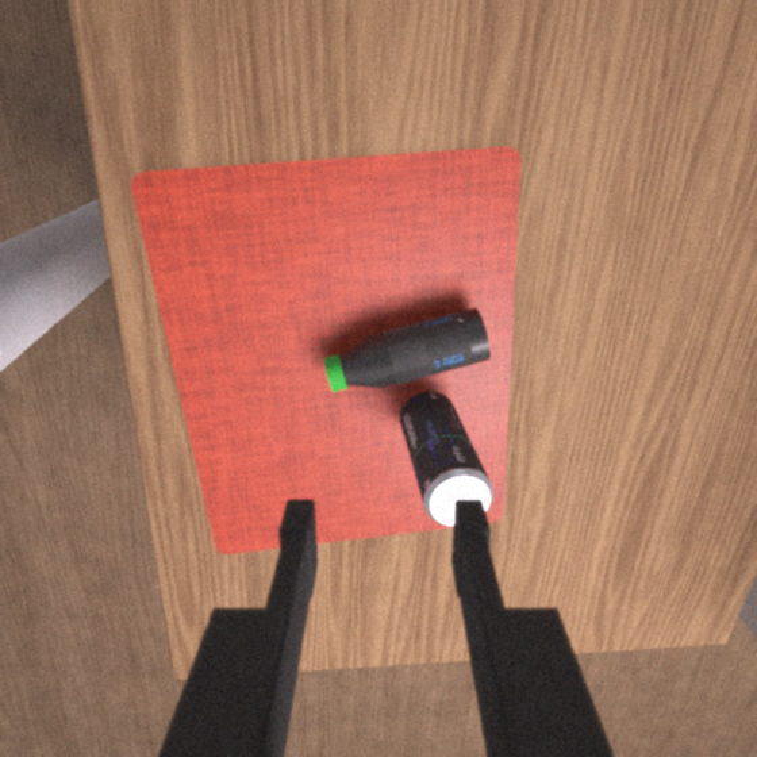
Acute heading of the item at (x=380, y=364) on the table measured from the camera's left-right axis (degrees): 14°
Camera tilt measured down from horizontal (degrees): 64°
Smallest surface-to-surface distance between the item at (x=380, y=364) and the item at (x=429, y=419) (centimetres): 2.6 centimeters
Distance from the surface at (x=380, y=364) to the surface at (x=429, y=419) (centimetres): 6.4 centimeters
